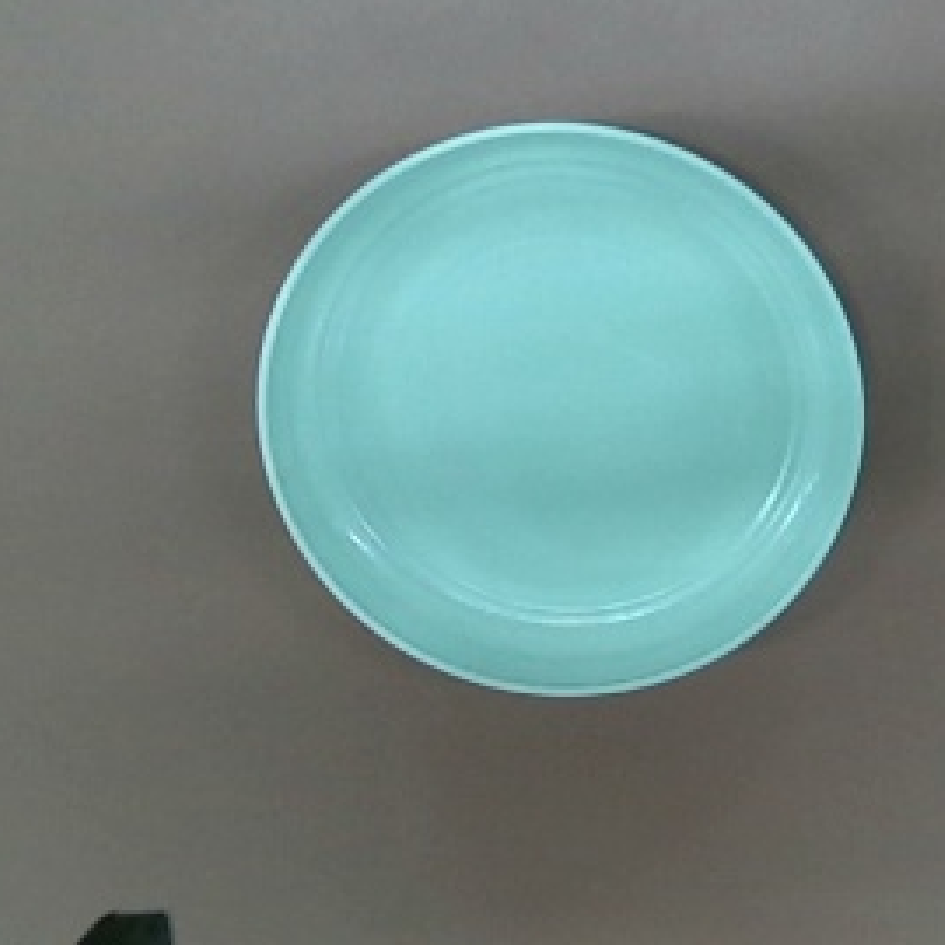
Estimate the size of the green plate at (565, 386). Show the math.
Real span ≈ 19.6 cm
Edges: (260, 409), (862, 409)
Apparent span = 862 − 260 = 602 px
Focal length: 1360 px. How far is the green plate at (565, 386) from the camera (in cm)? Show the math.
Depth = focal length × real span / apparent span = 1360 × 19.6 / 602 = 44.3 cm
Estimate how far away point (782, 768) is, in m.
0.51
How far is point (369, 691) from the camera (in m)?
0.50
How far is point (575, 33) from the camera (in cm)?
42.9
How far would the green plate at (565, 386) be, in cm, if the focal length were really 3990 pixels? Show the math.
Depth = focal length × real span / apparent span = 3990 × 19.6 / 602 = 129.9 cm
